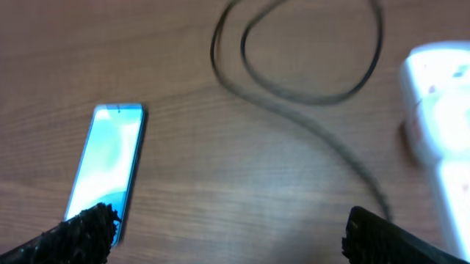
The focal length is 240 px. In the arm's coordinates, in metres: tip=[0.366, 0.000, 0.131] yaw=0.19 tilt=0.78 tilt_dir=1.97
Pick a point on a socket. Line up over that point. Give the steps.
Socket: at (440, 110)
Spot straight below the gripper: (264, 215)
Offset right in the picture ≈ 0.139 m
Offset up in the picture ≈ 0.074 m
Picture right, in the arm's axes = (cos(yaw), sin(yaw)) = (cos(0.19), sin(0.19)) = (0.982, 0.189)
Picture up, in the arm's axes = (-sin(yaw), cos(yaw)) = (-0.189, 0.982)
Move = offset right × picture right + offset up × picture up = 0.139 × (0.982, 0.189) + 0.074 × (-0.189, 0.982) = (0.123, 0.099) m
Goal = tip + move = (0.366, 0.000) + (0.123, 0.099) = (0.489, 0.099) m
Length of the move = √(0.123² + 0.099²) = 0.158 m
Lined up before the move (within 0.02 m)? 0.158 ≥ 0.02, so no
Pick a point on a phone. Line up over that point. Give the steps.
Phone: at (111, 158)
Spot straight below the gripper: (264, 215)
Offset right in the picture ≈ -0.179 m
Offset up in the picture ≈ 0.062 m
Picture right, in the arm's axes = (cos(yaw), sin(yaw)) = (cos(0.19), sin(0.19)) = (0.982, 0.189)
Picture up, in the arm's axes = (-sin(yaw), cos(yaw)) = (-0.189, 0.982)
Move = offset right × picture right + offset up × picture up = -0.179 × (0.982, 0.189) + 0.062 × (-0.189, 0.982) = (-0.187, 0.027) m
Goal = tip + move = (0.366, 0.000) + (-0.187, 0.027) = (0.179, 0.027) m
Length of the move = √((-0.187)² + 0.027²) = 0.189 m
Lined up before the move (within 0.02 m)? 0.189 ≥ 0.02, so no
